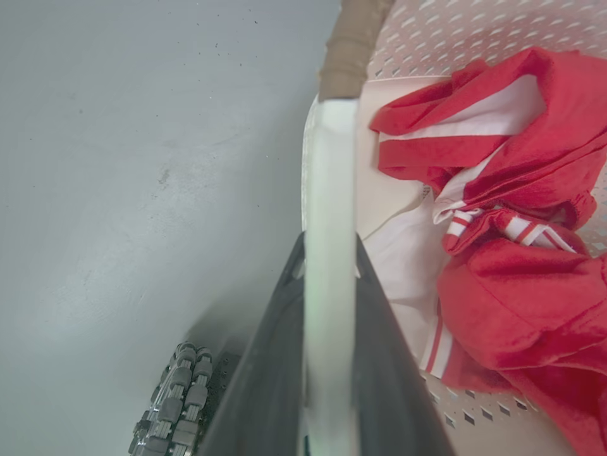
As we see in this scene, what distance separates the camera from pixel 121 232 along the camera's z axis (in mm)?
425

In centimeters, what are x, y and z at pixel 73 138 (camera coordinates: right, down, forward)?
(-27.9, -10.9, 39.4)

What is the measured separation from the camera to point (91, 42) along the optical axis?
374 millimetres

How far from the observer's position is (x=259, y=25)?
1.269ft

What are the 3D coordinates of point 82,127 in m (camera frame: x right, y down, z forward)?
(-0.268, -0.122, 0.393)

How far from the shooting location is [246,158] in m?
0.420

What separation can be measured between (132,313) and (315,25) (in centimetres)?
46.0

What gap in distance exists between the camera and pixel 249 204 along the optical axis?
437 millimetres

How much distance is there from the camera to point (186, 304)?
1.503 feet

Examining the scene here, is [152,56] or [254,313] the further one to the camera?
[254,313]

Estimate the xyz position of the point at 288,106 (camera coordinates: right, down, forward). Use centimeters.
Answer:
(-2.0, -16.2, 41.0)

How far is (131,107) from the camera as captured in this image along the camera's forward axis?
39.4cm

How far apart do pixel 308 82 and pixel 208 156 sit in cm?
16.2

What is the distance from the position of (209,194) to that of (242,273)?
12.2 centimetres

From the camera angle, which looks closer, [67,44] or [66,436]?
[67,44]

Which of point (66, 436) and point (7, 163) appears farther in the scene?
point (66, 436)

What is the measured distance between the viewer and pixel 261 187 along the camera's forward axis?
434 millimetres

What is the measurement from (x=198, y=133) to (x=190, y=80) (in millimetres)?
65

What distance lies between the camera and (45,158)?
15.59 inches

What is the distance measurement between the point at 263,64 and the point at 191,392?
39.6 cm

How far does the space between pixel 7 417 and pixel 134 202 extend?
375 millimetres
